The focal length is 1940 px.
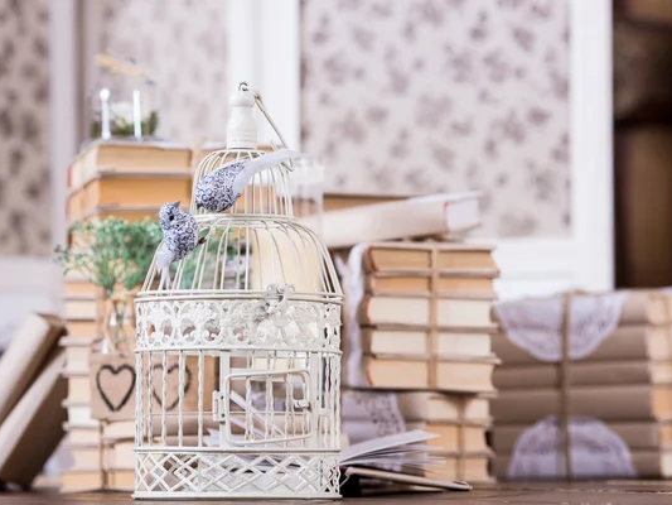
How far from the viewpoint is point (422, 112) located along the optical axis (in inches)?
203

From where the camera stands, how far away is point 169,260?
2.17 m

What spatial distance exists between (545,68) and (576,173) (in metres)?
0.30

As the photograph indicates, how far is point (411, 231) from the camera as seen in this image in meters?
3.10

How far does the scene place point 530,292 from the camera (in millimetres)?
5003

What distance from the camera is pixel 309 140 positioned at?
5185mm

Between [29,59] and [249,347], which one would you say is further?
[29,59]

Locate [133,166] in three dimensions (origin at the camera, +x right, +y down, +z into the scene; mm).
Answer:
(-313, -133, 2998)

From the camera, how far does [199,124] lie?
5.25m

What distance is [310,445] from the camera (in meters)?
2.21

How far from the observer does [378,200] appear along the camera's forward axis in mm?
3434

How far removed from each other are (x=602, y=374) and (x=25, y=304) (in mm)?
2100

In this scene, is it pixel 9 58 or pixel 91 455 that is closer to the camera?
pixel 91 455

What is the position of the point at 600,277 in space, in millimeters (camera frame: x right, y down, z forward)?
(667, 62, 4896)

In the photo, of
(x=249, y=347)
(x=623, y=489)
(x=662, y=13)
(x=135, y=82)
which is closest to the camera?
(x=249, y=347)

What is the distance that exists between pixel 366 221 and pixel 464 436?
38 cm

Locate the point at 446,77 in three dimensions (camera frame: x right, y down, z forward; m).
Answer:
(0.29, -0.46, 5.14)

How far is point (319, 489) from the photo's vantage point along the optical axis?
216 centimetres

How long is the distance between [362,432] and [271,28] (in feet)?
7.77

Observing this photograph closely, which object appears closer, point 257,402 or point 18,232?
point 257,402

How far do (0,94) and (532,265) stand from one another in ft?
4.85

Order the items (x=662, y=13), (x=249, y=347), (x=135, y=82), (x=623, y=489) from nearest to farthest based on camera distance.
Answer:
(x=249, y=347) < (x=623, y=489) < (x=135, y=82) < (x=662, y=13)

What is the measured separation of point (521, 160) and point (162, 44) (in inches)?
40.7
